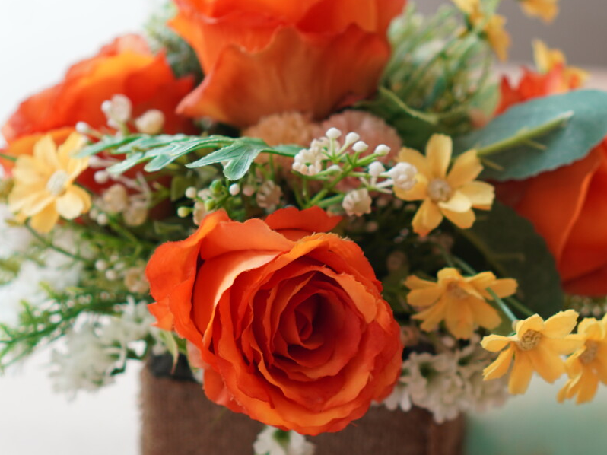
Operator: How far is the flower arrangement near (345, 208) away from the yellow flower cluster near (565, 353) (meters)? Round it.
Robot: ~0.07m
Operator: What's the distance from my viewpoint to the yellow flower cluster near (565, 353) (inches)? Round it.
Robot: ~15in
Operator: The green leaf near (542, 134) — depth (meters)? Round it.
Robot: ~0.43m
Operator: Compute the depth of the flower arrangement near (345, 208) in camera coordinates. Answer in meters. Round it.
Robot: ~0.39m
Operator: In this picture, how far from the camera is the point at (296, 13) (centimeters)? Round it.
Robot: ~42cm
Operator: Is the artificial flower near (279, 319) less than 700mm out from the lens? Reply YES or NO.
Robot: YES
